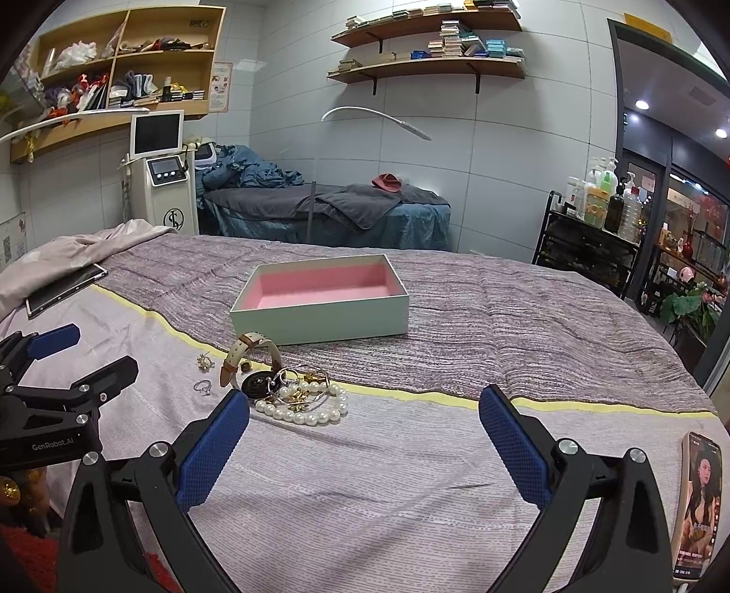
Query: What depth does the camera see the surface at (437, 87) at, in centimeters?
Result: 124.1 cm
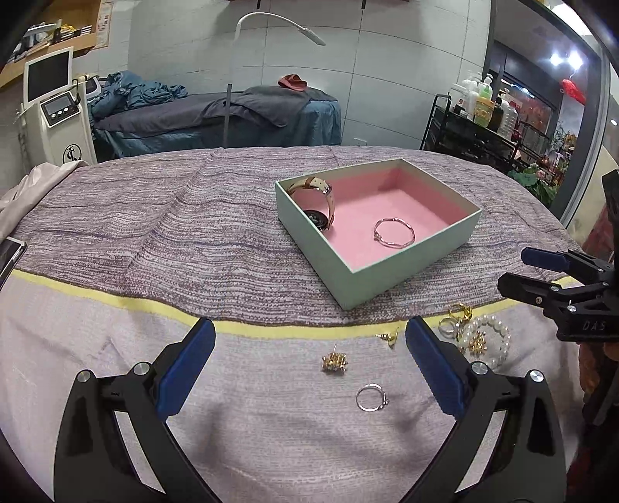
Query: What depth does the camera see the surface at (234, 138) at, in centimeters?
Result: 78.8 cm
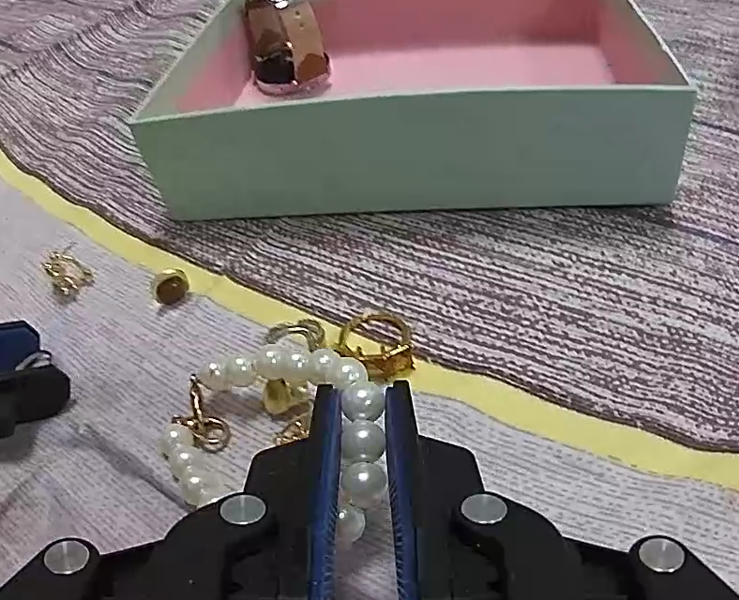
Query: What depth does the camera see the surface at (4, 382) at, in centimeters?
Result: 14.6 cm
